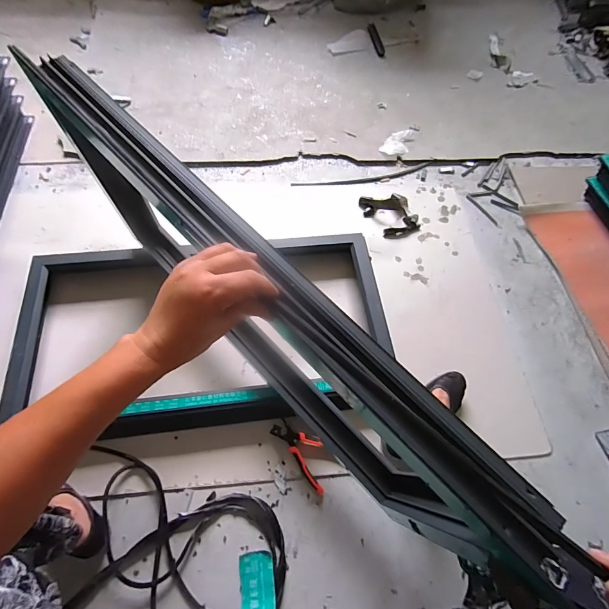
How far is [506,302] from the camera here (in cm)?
105.4

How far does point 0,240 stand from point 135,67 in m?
0.861

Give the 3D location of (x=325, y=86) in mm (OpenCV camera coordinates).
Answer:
(79, -859, 1396)

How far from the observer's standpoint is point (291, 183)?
3.840 feet

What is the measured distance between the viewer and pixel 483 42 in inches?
64.36

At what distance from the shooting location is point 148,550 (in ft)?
2.325

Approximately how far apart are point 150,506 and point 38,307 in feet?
1.724

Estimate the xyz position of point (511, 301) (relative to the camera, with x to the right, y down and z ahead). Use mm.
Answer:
(598, -11, 1058)

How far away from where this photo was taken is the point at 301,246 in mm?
1000

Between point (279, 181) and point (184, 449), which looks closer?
point (184, 449)

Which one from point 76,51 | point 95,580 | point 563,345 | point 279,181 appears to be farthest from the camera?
point 76,51

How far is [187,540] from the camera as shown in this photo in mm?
717

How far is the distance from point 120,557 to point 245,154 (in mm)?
1120

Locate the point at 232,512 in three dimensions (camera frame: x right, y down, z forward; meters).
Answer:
(-0.150, 0.430, 0.747)

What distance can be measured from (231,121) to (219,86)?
21.5 cm

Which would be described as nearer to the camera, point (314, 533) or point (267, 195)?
point (314, 533)

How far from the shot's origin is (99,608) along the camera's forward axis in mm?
658

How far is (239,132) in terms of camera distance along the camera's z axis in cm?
121.8

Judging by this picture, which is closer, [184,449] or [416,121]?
[184,449]

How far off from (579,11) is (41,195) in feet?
8.042

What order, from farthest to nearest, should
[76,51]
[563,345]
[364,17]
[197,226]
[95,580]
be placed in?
[364,17]
[76,51]
[563,345]
[95,580]
[197,226]

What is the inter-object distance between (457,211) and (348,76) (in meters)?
0.744

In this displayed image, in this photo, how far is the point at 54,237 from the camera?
3.244ft
